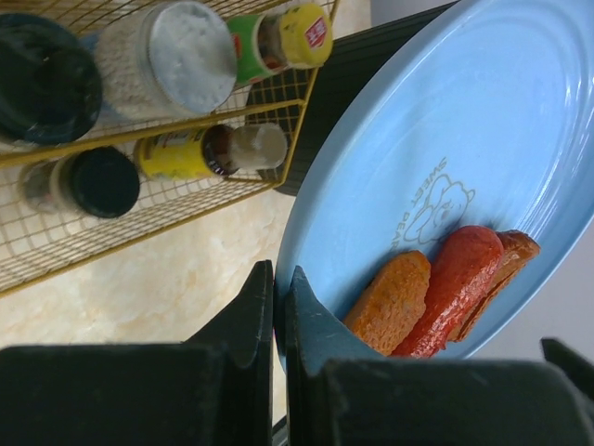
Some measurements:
I'm trying to tell which is farther from the camera, the spot at pixel (x=117, y=234) or the spot at pixel (x=247, y=129). Tell me briefly.
The spot at pixel (x=117, y=234) is farther.
Given the spot at pixel (x=261, y=269) and the spot at pixel (x=416, y=303), return the one farther from the camera. Tell me briefly.
The spot at pixel (x=416, y=303) is the more distant one.
how far is it the spot at pixel (x=310, y=50) to the spot at pixel (x=452, y=336)
Tell me briefly.
It's about 167 mm.
I want to know how far the spot at pixel (x=452, y=336) is from the camera. Tell me briefly.
Approximately 206 mm.
Do you think the spot at pixel (x=310, y=50) or the spot at pixel (x=481, y=393) is closer to the camera? Tell me briefly.
Looks like the spot at pixel (x=481, y=393).
What's the as-the-crow-flies distance from the spot at pixel (x=416, y=303) to the spot at pixel (x=261, y=269)? Tell me briefly.
Roughly 80 mm in a straight line.
